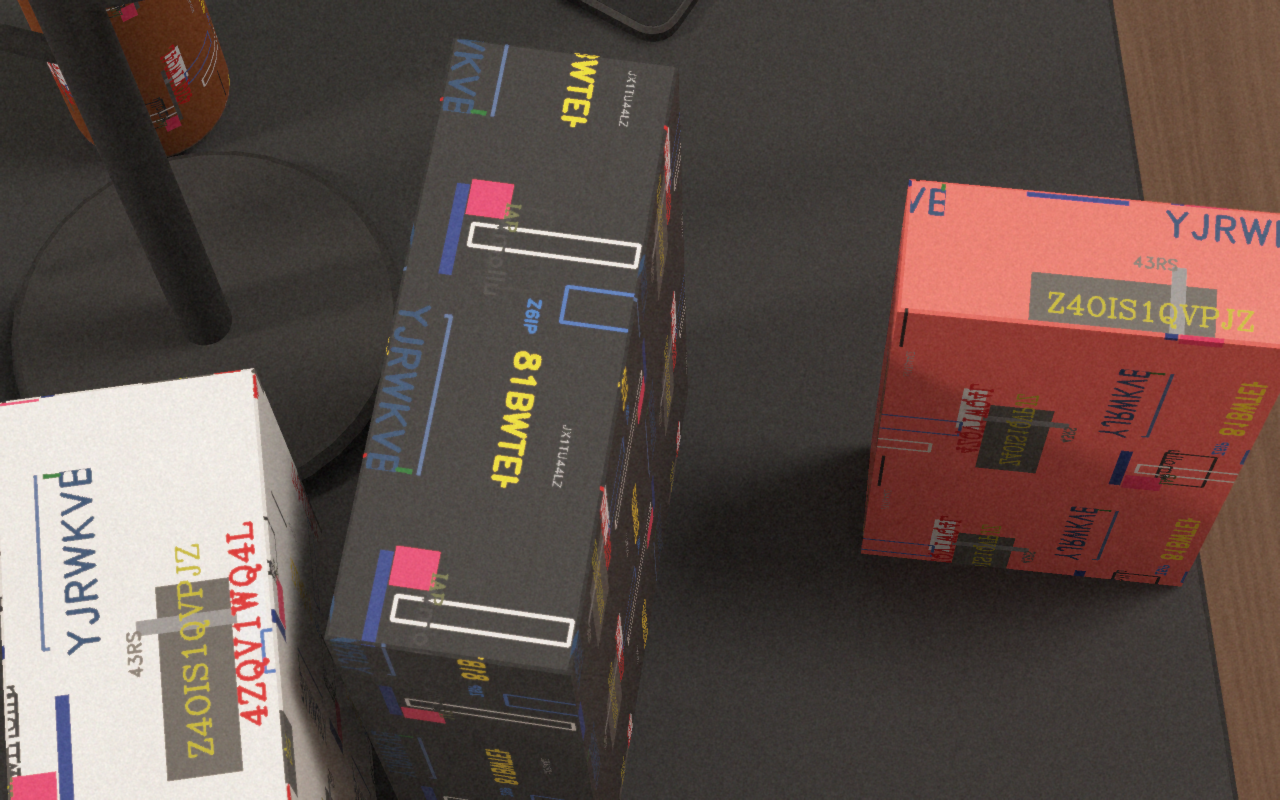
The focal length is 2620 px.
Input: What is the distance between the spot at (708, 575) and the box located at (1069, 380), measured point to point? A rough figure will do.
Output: approx. 172 millimeters
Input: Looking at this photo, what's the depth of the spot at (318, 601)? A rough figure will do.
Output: approx. 684 millimeters
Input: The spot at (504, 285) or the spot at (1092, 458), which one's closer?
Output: the spot at (504, 285)
